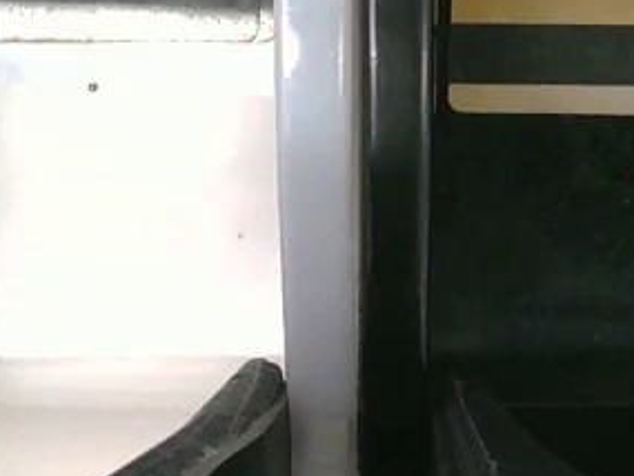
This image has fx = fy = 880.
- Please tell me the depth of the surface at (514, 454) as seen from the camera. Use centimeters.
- Approximately 9.3 cm
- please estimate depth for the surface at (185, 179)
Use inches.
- Approximately 8.2 in
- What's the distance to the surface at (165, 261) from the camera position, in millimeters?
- Approximately 214 mm
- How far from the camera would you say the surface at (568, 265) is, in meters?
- Approximately 0.198 m
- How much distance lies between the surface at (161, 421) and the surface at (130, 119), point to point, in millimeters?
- Approximately 75 mm
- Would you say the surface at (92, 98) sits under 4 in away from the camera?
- No
